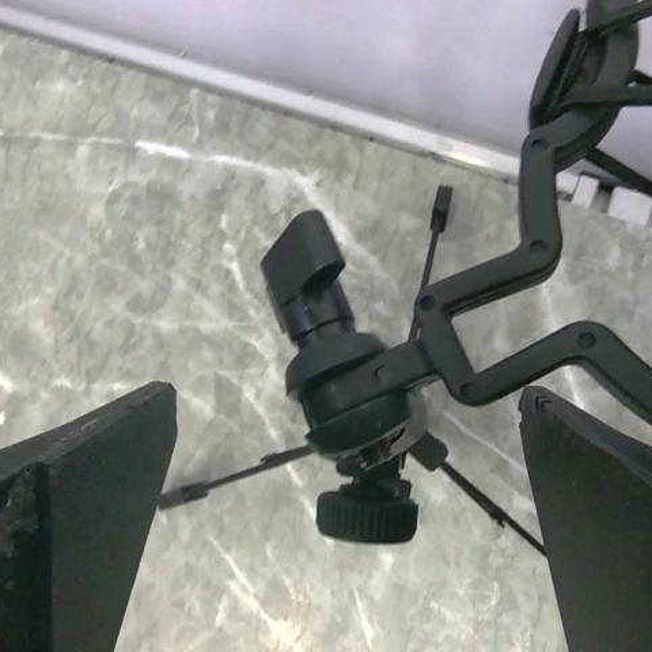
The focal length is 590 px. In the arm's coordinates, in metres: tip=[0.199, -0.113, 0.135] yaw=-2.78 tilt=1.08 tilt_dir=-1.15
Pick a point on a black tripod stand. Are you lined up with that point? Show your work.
Black tripod stand: pixel (427, 451)
Where the gripper would land if lowered straight down: (362, 406)
Error right in the image ≈ 0.018 m
Error up in the image ≈ -0.014 m
Image right, in the arm's axes = (cos(yaw), sin(yaw)) = (cos(-2.78), sin(-2.78)) = (-0.935, -0.354)
Image up, in the arm's axes = (-sin(yaw), cos(yaw)) = (0.354, -0.935)
Move = error right × image right + error up × image up = 0.018 × (-0.935, -0.354) + (-0.014) × (0.354, -0.935) = (-0.022, 0.007) m
Target = tip + move = (0.199, -0.113) + (-0.022, 0.007) = (0.177, -0.106) m
Distance to move = √((-0.022)² + 0.007²) = 0.023 m
Lined up (within 0.02 m)? 0.023 ≥ 0.02, so no
